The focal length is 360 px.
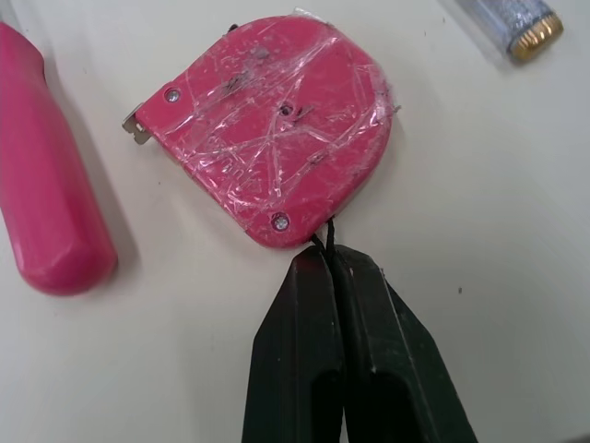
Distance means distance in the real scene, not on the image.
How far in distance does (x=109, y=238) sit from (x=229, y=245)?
0.035 metres

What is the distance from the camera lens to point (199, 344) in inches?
3.89

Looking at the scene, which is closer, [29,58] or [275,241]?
[275,241]

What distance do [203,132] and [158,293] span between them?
0.047 metres

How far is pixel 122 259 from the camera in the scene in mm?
106

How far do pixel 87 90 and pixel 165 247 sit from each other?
0.200 ft

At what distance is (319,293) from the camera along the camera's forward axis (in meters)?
0.074

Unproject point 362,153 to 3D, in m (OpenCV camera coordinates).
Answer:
(0.017, -0.017, 0.093)

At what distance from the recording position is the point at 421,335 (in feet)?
0.210

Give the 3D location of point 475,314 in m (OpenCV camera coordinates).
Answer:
(0.047, 0.024, 0.096)

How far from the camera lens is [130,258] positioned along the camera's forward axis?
10.6cm

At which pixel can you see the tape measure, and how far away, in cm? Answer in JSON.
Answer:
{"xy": [272, 128], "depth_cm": 9.5}

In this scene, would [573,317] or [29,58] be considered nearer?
[573,317]

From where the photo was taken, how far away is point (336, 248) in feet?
0.317

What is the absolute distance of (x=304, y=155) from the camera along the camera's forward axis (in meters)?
0.093

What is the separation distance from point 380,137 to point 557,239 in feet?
0.185

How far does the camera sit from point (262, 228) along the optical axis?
0.092 metres
